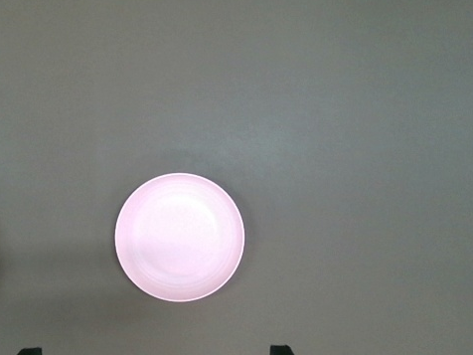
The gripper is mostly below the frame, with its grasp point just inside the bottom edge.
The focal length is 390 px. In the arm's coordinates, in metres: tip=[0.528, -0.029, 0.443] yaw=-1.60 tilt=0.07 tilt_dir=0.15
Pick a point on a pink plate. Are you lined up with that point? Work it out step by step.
Pink plate: at (178, 226)
Where the gripper would land: (176, 237)
Gap right in the image: about 0.003 m
Gap up in the image: about 0.018 m
Image right, in the arm's axes = (cos(yaw), sin(yaw)) = (cos(-1.60), sin(-1.60)) = (-0.029, -1.000)
Image up, in the arm's axes = (-sin(yaw), cos(yaw)) = (1.000, -0.029)
Move = gap right * image right + gap up * image up = 0.003 * (-0.029, -1.000) + 0.018 * (1.000, -0.029) = (0.018, -0.004) m
Goal = tip + move = (0.528, -0.029) + (0.018, -0.004) = (0.546, -0.033) m
Length of the move = sqrt(0.018^2 + (-0.004)^2) = 0.018 m
Lined up (within 0.02 m)? 0.018 < 0.02, so yes
